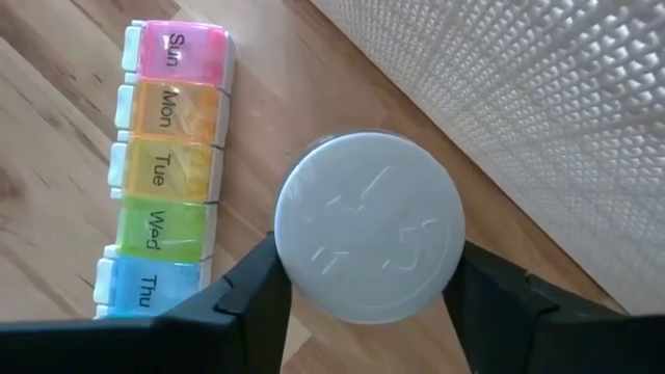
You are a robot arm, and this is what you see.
depth at the white-capped bottle at column 370, row 252:
8.5 centimeters
proximity winner the surface at column 561, row 72 vs the surface at column 41, row 178:
the surface at column 561, row 72
the surface at column 511, row 267 camera depth:
7.9 centimeters
the surface at column 488, row 337 depth (from camera):
7.4 centimeters
direct distance the white-capped bottle at column 370, row 252–the surface at column 343, row 234:
0.8 centimeters
closer: the surface at column 330, row 252 or the surface at column 470, row 196:
the surface at column 330, row 252
